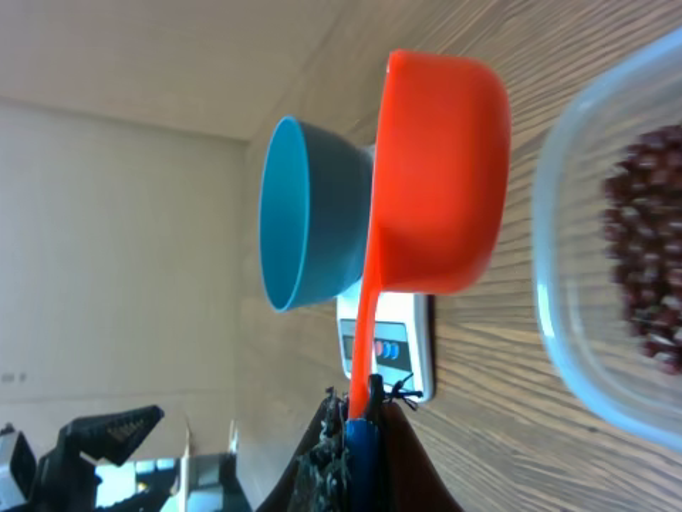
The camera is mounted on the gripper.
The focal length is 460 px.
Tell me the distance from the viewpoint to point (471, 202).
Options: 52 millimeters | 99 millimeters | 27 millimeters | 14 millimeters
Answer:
99 millimeters
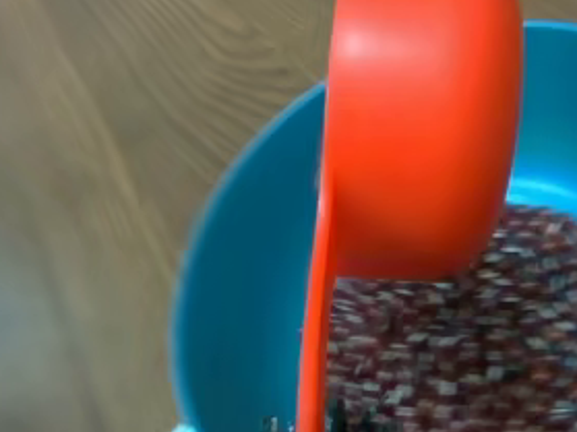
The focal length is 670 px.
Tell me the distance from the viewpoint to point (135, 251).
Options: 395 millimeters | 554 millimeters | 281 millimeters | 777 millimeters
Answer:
395 millimeters
